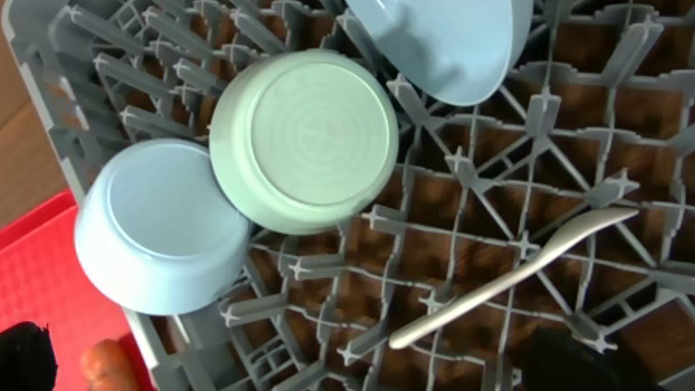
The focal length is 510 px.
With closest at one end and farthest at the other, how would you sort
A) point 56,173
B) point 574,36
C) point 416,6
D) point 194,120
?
point 416,6
point 574,36
point 194,120
point 56,173

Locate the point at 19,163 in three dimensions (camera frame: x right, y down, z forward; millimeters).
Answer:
(-341, -32, 483)

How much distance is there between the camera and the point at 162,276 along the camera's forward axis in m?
0.286

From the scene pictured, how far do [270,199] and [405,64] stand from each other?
132 millimetres

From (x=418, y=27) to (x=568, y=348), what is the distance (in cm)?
26.5

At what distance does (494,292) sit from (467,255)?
37 mm

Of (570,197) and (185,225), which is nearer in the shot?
(185,225)

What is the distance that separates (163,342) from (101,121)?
196 mm

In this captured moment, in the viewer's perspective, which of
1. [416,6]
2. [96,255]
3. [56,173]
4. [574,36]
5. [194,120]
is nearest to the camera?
[96,255]

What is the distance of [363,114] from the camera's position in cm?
28.9

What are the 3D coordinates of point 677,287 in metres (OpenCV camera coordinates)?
(0.164, 0.046, 0.277)

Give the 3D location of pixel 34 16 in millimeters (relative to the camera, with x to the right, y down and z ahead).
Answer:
(-263, -151, 385)

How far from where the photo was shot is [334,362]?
35.7 centimetres

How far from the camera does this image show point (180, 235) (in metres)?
0.292

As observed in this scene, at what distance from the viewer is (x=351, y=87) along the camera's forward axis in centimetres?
28.7

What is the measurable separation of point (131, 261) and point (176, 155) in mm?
74

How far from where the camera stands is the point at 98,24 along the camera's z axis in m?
0.401

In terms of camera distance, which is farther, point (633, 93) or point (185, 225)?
point (633, 93)

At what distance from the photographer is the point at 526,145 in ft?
1.094

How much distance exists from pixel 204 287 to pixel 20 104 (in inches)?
13.58

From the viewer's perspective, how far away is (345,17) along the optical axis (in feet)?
0.973

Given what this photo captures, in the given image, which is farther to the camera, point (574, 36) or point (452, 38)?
point (574, 36)

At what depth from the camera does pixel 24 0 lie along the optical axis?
0.373 metres
